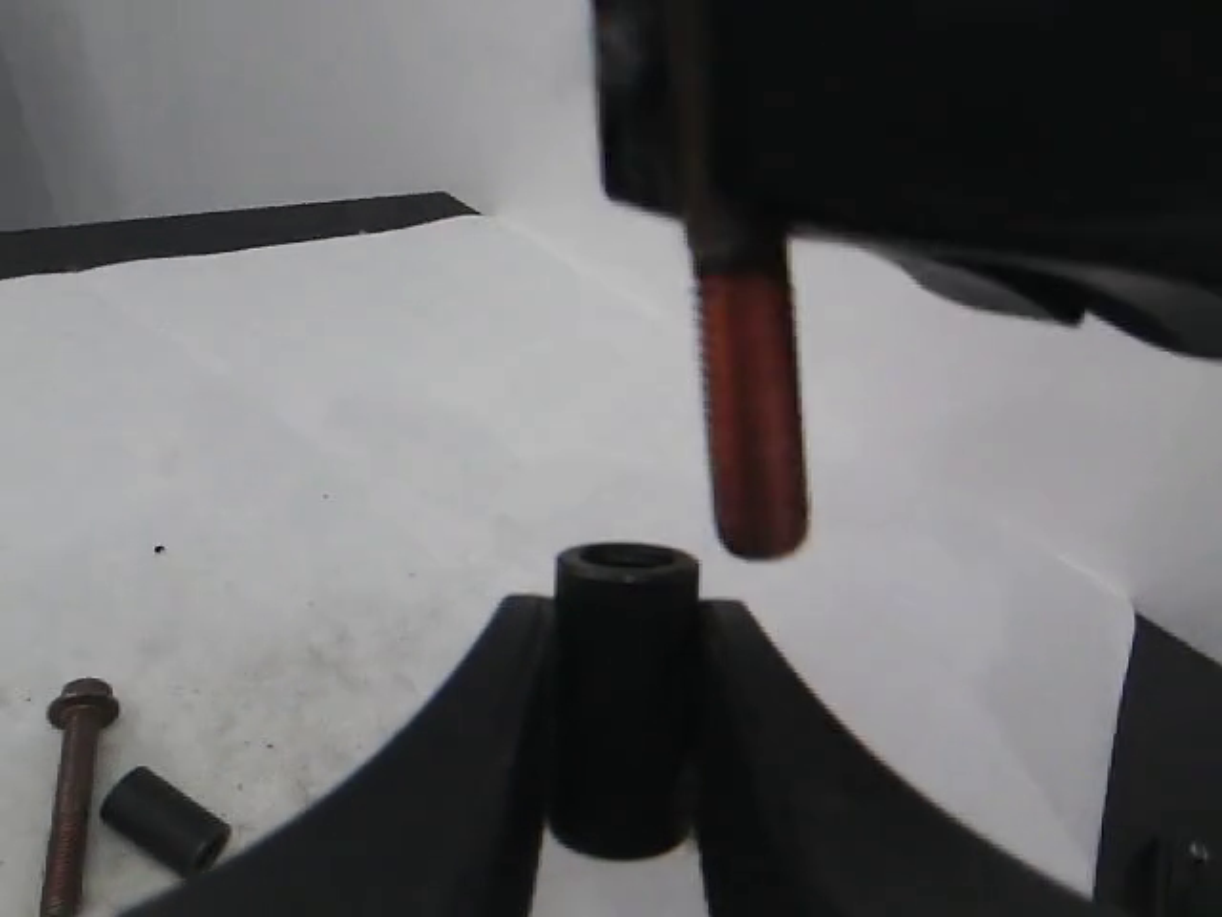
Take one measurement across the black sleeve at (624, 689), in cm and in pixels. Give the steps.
Physical size ≈ 3.6 cm
Edge pixels: (618, 860), (631, 544)
Size in pixels = √((631 − 618)² + (860 − 544)²) = 316 px
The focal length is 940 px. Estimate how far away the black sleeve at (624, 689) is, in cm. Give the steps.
Distance = focal length × physical size / size in pixels = 940 × 3.6 / 316 = 10.7 cm
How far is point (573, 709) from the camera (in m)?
0.107
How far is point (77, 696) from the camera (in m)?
0.303
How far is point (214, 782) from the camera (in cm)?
30.7
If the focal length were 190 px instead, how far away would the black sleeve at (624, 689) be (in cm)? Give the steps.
Distance = focal length × physical size / size in pixels = 190 × 3.6 / 316 = 2.2 cm
